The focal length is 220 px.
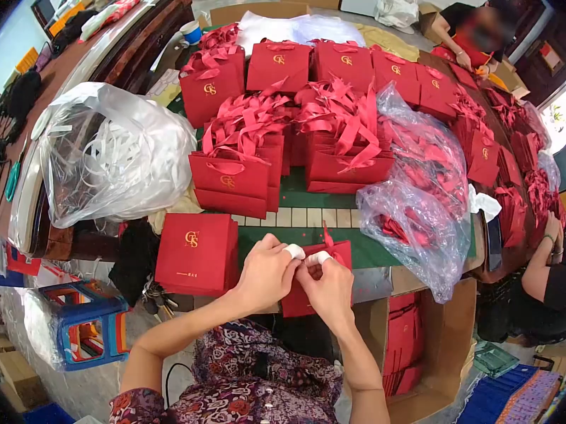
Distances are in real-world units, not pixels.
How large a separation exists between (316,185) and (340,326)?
0.826 feet

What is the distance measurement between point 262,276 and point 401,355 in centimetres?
76.1

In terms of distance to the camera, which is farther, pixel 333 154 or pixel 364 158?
pixel 333 154

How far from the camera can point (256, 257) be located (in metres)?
0.31

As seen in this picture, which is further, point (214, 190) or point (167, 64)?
point (167, 64)

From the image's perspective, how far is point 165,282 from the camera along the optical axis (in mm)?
358

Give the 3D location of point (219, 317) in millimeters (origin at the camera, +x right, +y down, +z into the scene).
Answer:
(-93, 155, 284)

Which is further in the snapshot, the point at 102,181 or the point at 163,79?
the point at 163,79

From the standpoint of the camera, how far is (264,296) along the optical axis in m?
0.29

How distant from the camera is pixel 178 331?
267mm

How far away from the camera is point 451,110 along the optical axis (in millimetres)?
437

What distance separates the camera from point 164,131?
0.32m

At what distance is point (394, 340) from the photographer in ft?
2.06

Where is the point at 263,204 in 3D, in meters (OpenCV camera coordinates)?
(-0.037, -0.015, 0.404)

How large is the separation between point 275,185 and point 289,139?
0.12 m

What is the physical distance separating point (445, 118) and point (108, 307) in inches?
52.60

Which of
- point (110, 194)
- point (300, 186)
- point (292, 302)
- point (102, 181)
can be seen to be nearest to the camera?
point (110, 194)

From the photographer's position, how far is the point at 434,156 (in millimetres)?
370

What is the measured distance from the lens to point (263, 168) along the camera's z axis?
347 millimetres

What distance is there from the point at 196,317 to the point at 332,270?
221mm

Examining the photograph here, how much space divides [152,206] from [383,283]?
1.555 feet

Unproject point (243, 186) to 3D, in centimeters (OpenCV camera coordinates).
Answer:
(-7.0, -4.5, 37.7)

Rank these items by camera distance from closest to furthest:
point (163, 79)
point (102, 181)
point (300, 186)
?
point (102, 181) → point (300, 186) → point (163, 79)
